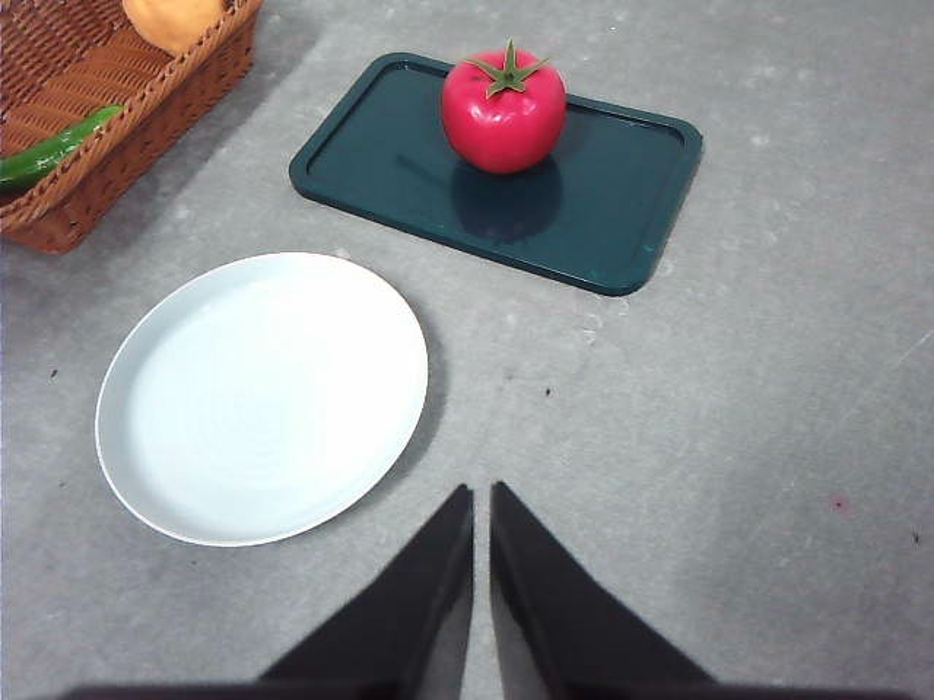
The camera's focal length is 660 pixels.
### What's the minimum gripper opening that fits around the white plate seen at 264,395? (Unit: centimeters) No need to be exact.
Roughly 18 centimeters.

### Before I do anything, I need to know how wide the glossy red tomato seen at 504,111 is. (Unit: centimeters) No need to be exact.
roughly 8 centimeters

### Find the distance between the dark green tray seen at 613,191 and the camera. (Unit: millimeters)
It's 449 millimeters away.

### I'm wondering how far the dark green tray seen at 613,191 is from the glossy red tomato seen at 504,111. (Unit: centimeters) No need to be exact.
Roughly 9 centimeters in a straight line.

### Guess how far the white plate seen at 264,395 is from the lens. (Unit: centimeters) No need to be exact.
The depth is 38 centimeters.

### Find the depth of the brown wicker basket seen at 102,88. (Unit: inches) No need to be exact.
Looks like 21 inches.

